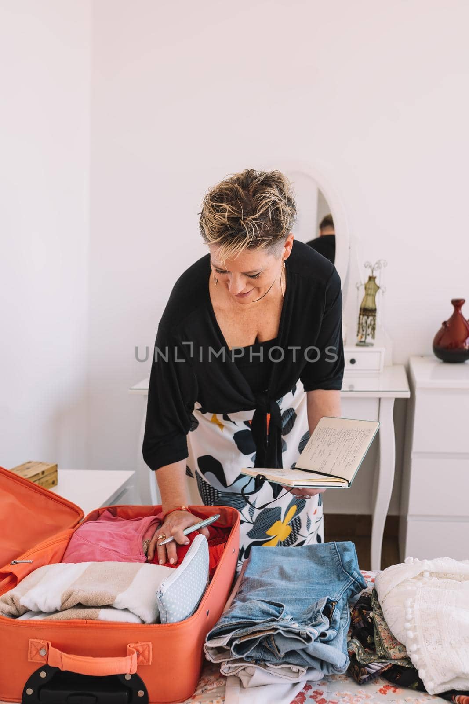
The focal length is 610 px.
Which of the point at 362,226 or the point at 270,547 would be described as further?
the point at 362,226

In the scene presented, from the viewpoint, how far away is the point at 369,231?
2.71 m

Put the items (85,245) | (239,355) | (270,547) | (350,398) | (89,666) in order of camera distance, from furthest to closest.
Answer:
1. (85,245)
2. (350,398)
3. (239,355)
4. (270,547)
5. (89,666)

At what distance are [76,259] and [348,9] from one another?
1597 millimetres

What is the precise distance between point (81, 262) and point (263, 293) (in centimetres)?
176

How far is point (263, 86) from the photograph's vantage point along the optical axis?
2699 mm

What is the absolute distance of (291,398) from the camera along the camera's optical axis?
1.70 m

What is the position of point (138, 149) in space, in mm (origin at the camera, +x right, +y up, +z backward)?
(-443, 931, -2826)

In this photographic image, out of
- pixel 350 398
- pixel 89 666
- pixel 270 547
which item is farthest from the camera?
pixel 350 398

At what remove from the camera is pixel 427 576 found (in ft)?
3.24

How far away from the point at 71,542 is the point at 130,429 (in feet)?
6.44

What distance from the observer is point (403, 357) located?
9.18 ft

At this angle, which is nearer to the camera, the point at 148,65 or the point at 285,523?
the point at 285,523

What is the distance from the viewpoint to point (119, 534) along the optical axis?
1107 mm

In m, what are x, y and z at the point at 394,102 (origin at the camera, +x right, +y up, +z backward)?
(0.69, 1.06, -2.62)

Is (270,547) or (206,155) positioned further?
(206,155)

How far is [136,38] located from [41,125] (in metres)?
0.72

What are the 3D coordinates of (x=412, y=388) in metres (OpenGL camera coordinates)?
(0.74, -0.15, -2.57)

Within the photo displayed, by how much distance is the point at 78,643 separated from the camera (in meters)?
0.83

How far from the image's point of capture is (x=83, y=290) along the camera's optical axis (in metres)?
2.89

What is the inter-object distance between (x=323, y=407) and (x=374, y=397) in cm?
81

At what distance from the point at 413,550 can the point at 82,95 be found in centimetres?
238

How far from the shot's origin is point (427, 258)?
8.84 feet
